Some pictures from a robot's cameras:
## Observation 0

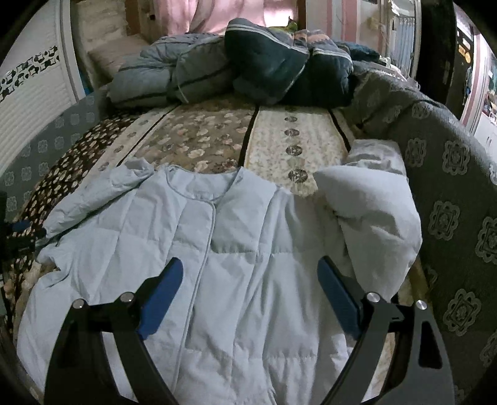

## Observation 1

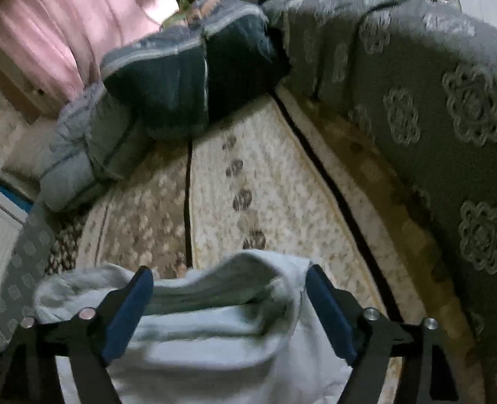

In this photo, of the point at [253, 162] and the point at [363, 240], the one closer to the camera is the point at [363, 240].
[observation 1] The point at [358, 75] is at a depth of 29.0 centimeters.
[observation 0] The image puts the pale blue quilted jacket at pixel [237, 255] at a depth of 26.4 centimeters.
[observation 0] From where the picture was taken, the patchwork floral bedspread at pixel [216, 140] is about 53.6 centimeters away.
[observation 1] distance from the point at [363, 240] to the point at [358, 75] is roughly 24.7 centimeters
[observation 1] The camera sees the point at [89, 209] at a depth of 88.4 centimeters.
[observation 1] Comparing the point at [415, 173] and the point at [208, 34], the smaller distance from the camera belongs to the point at [415, 173].
